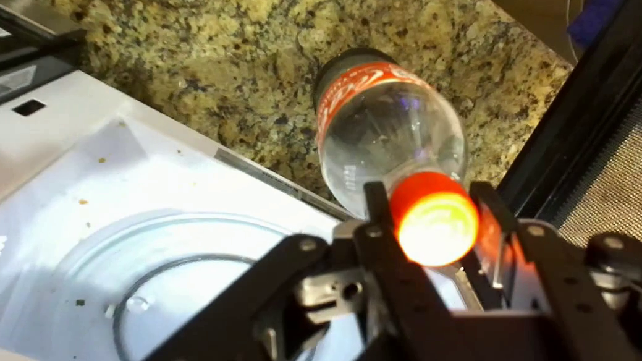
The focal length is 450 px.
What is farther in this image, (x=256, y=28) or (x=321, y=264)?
(x=256, y=28)

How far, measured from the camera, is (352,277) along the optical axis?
11.7cm

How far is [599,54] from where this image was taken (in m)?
0.337

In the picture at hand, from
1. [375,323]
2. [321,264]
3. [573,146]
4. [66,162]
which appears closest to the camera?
[375,323]

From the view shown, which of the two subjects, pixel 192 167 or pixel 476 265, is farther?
pixel 476 265

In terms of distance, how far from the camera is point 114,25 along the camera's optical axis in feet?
1.192

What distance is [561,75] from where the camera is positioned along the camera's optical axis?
0.386 meters

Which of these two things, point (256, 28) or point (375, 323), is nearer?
point (375, 323)

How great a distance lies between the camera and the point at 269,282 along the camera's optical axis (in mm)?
106

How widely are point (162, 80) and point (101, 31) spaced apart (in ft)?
0.184

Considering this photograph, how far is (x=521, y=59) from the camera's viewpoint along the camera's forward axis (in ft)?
1.242

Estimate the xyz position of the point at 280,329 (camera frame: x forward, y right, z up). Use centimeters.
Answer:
(11.0, -1.0, -3.5)

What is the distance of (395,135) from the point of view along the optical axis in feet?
0.644

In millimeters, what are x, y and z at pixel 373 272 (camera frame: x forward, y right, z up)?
(101, 12, -21)

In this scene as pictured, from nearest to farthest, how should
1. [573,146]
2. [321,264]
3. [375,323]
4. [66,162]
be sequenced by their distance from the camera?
[375,323]
[321,264]
[66,162]
[573,146]

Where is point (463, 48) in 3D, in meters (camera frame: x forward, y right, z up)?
(0.372, 0.120, 0.111)

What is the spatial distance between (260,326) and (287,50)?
0.307m

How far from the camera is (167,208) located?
359mm

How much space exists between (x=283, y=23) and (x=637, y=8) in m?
0.266

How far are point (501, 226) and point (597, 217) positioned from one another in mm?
381

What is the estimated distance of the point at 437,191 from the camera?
0.486ft

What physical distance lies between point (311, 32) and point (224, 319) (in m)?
0.308

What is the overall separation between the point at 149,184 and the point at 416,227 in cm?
25.8
